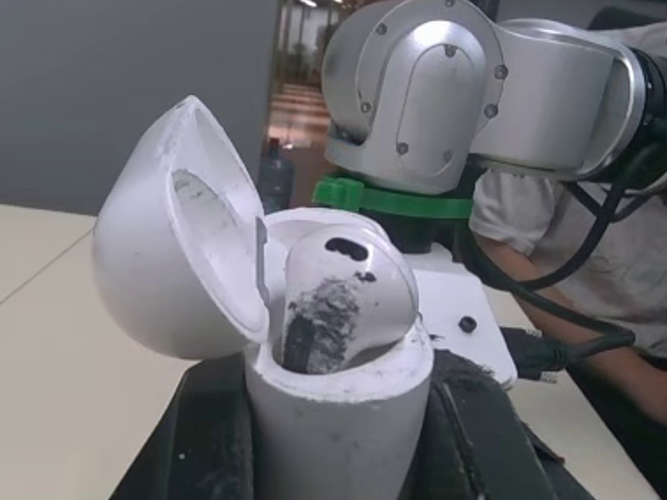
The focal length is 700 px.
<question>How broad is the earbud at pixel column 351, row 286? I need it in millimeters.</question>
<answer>Around 14 millimeters across.</answer>
